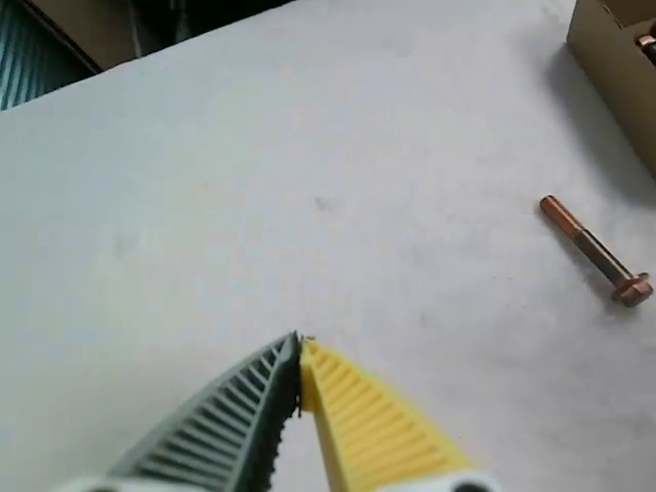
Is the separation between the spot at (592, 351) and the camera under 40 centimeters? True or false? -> True
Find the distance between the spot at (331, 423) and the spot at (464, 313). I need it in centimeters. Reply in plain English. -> A string stretched from the spot at (331, 423) to the spot at (464, 313) would measure 16.2 centimeters.
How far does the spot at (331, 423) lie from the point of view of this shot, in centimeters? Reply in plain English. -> From where the picture was taken, the spot at (331, 423) is about 9.5 centimeters away.
